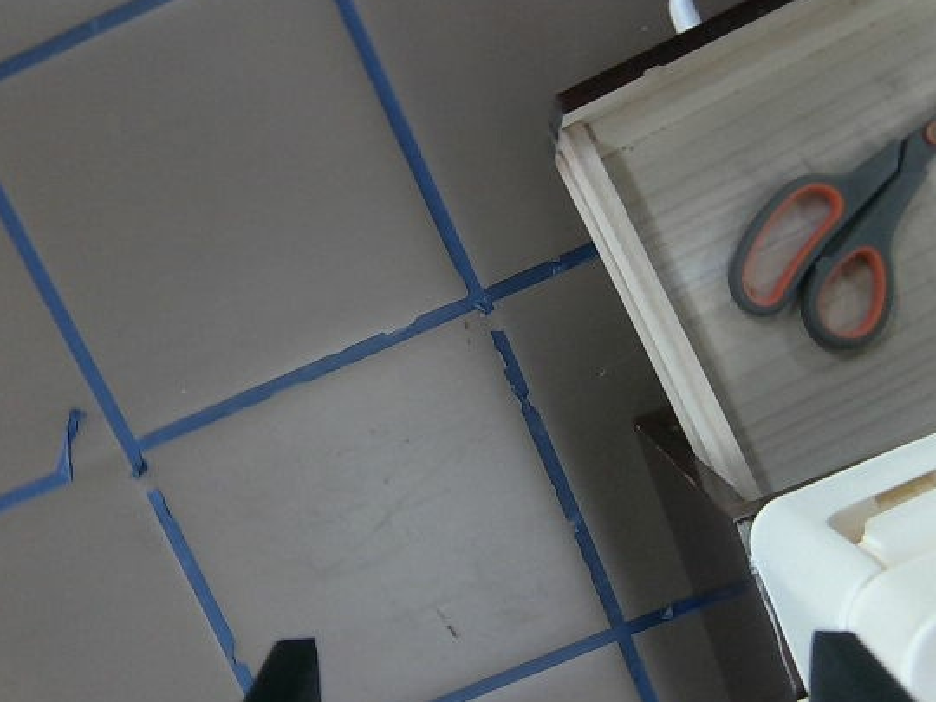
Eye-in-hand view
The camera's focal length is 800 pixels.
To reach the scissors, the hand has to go right.
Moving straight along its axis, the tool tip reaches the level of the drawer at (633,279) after 238 mm.
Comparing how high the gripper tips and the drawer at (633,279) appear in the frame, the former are lower.
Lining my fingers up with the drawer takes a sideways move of 52 mm right.
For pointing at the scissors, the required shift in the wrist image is up.
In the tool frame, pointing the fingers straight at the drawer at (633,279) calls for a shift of 52 mm right and 74 mm up.
